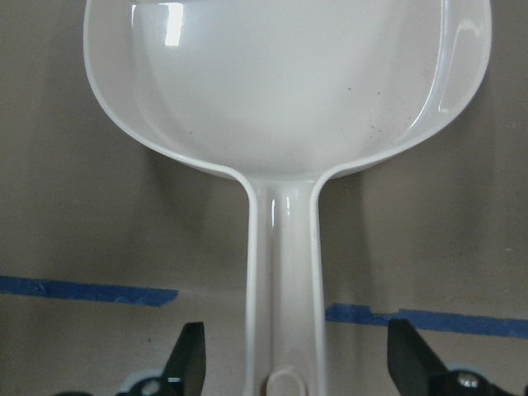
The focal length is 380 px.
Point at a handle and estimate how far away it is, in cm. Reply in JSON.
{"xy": [285, 309], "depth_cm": 14.8}
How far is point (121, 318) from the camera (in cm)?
22.3
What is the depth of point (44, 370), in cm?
22.0
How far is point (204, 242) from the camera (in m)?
0.229
